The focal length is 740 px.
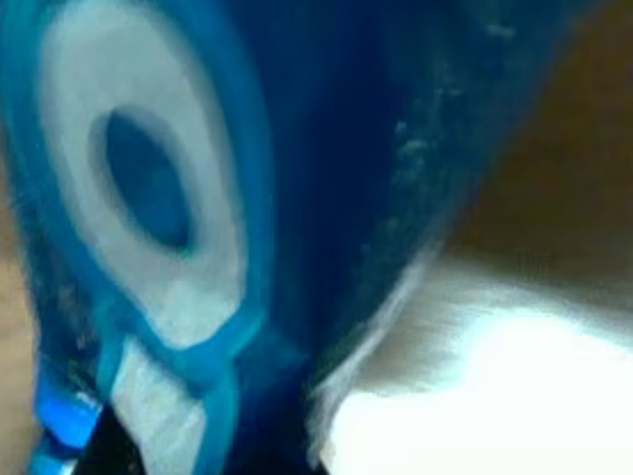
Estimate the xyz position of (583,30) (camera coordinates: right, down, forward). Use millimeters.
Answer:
(28, -22, 83)

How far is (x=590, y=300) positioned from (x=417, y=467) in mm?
32

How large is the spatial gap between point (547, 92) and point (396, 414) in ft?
0.150

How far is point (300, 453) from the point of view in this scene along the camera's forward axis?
0.076 metres

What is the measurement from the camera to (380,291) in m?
0.096

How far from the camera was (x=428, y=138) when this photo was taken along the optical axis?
90 millimetres

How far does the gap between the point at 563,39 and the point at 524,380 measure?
42 mm

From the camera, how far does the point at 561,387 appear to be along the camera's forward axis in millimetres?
99

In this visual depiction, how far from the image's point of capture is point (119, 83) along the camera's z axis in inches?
3.36

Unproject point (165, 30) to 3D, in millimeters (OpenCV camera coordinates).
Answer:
(-17, -24, 82)

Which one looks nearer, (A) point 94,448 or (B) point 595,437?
(A) point 94,448

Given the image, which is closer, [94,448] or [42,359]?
[94,448]

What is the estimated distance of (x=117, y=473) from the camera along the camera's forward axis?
0.229 ft

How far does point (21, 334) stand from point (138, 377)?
2.8 centimetres

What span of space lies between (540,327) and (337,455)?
33 millimetres

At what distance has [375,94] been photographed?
8.6cm

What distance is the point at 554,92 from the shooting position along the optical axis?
3.39 inches

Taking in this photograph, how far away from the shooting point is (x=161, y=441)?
0.078 meters

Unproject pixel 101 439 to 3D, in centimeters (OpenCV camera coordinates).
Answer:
(-2.2, 2.1, 7.6)

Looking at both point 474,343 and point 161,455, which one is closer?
point 161,455

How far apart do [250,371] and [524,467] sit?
41mm
